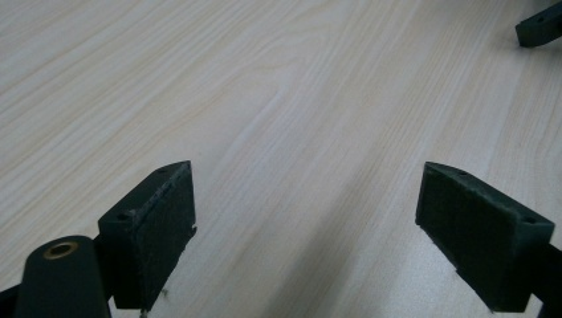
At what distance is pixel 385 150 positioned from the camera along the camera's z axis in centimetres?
16.0

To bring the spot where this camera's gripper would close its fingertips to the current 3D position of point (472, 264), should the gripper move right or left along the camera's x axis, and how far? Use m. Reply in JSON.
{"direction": "right", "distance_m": 0.041}

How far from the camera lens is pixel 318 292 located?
0.417ft

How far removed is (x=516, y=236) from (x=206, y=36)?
7.98 inches

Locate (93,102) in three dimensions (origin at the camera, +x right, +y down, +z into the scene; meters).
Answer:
(-0.115, -0.035, 0.174)

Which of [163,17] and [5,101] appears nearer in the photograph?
[5,101]

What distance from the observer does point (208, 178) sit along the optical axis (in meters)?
0.152

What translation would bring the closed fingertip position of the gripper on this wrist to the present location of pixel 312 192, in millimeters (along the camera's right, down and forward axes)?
(6, 10, 35)

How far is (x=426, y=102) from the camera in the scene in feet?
0.578

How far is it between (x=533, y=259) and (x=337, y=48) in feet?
0.548

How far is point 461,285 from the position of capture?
0.129 meters

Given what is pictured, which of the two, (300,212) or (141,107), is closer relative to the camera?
(300,212)

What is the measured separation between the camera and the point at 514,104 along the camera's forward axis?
0.578 feet

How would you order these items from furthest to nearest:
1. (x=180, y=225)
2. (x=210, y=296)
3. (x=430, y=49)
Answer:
(x=430, y=49)
(x=210, y=296)
(x=180, y=225)

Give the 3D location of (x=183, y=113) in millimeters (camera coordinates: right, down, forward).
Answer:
(-58, -27, 171)

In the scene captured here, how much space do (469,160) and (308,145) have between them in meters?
0.090

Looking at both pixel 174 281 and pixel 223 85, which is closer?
pixel 174 281

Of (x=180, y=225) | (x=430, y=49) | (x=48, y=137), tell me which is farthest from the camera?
(x=430, y=49)

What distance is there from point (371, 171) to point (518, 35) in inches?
5.70

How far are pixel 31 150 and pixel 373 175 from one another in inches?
7.43

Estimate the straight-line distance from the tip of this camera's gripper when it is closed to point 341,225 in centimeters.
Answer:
4.2

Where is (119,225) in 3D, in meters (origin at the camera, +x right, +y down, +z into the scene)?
(-0.036, 0.015, 0.063)

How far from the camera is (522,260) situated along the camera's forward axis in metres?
0.064

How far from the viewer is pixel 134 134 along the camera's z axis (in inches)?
6.45

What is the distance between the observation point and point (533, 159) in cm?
15.8

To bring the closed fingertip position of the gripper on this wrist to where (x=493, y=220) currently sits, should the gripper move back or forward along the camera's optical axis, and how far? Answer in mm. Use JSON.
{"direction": "back", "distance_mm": 45}
